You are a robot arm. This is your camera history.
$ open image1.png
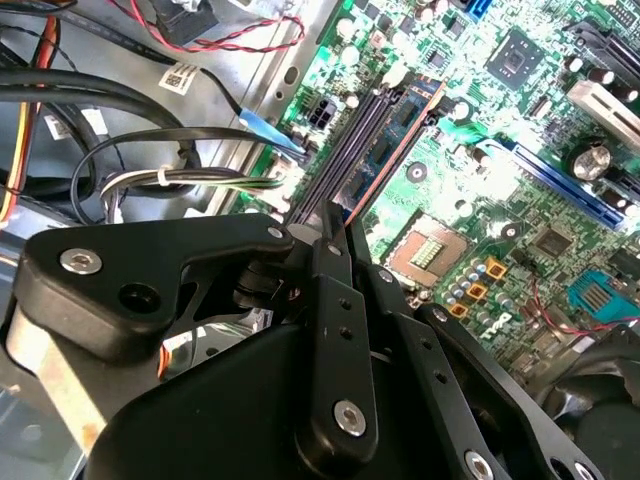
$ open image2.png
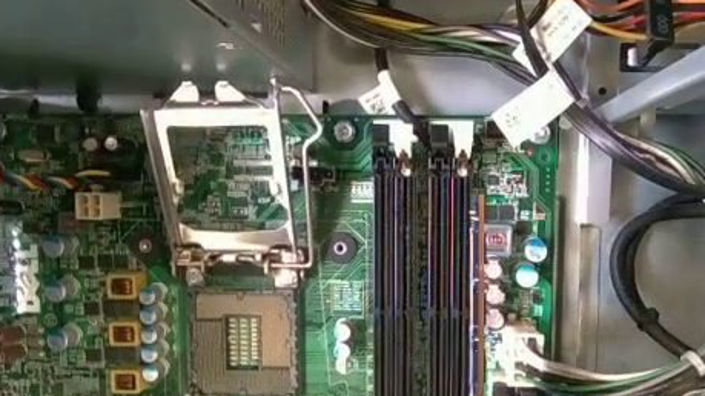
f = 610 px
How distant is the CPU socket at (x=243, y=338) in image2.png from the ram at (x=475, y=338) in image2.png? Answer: Roughly 0.088 metres in a straight line.
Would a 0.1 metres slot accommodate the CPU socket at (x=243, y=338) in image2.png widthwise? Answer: yes
